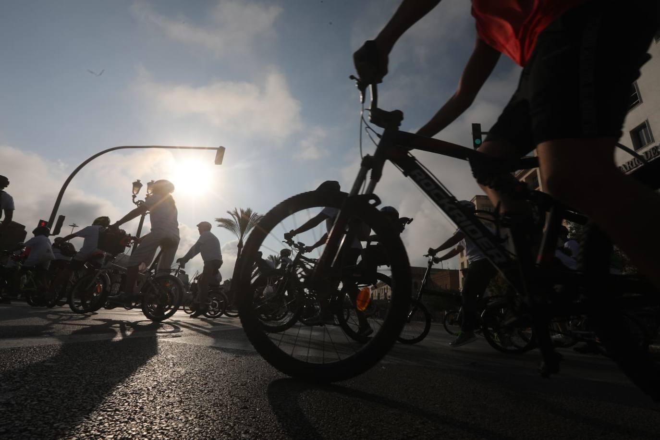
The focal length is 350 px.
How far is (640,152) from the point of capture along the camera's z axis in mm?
21078

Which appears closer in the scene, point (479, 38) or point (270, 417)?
point (270, 417)

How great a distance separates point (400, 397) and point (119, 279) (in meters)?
8.82

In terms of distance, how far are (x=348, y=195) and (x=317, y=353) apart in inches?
36.2

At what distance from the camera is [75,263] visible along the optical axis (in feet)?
21.5

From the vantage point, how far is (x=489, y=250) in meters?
1.47

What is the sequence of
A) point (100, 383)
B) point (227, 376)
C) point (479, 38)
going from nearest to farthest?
1. point (100, 383)
2. point (227, 376)
3. point (479, 38)

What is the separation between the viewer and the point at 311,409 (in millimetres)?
1134

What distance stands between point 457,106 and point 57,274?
889 centimetres

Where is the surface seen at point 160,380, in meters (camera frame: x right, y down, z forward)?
(-0.66, 0.63, 1.36)

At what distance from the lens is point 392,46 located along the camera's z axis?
172 cm

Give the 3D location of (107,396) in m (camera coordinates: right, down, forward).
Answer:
(-0.72, 0.57, 1.13)

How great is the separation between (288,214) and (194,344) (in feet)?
4.11

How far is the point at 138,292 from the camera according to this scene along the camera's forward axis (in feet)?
16.6

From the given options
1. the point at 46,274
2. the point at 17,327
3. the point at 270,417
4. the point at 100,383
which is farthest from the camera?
the point at 46,274

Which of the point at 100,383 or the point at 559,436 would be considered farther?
the point at 100,383

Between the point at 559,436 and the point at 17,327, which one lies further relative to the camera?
the point at 17,327

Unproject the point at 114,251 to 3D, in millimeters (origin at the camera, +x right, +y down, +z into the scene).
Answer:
(-3496, 517, 5637)

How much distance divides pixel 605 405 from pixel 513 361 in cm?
192

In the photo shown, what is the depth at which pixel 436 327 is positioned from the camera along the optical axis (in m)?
11.2

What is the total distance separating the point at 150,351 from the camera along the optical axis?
197cm

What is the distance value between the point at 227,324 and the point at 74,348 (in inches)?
142

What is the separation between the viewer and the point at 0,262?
8094mm
